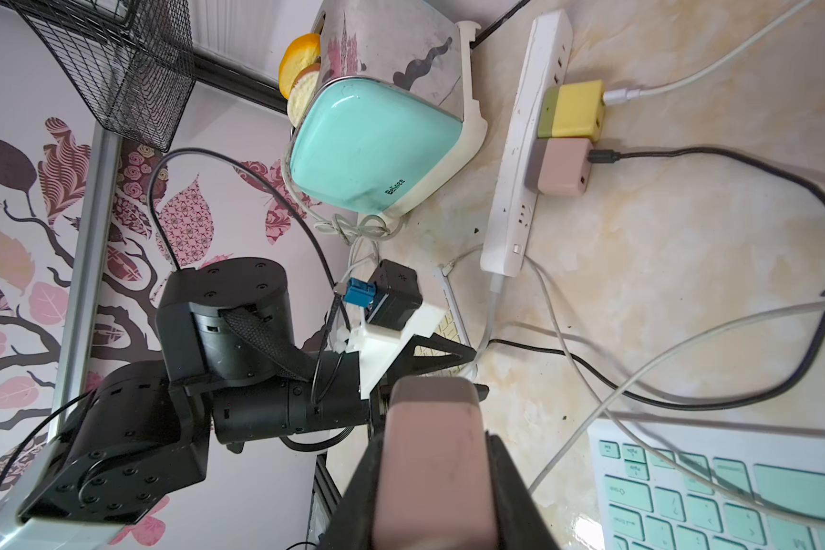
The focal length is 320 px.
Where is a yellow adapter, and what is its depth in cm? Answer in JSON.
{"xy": [572, 104], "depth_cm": 27.3}
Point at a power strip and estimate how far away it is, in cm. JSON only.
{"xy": [552, 32], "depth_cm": 29.4}
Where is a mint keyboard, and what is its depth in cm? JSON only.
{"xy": [674, 527], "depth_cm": 19.7}
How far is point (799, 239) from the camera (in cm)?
17.3
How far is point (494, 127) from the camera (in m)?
0.393
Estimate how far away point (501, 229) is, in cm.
31.8
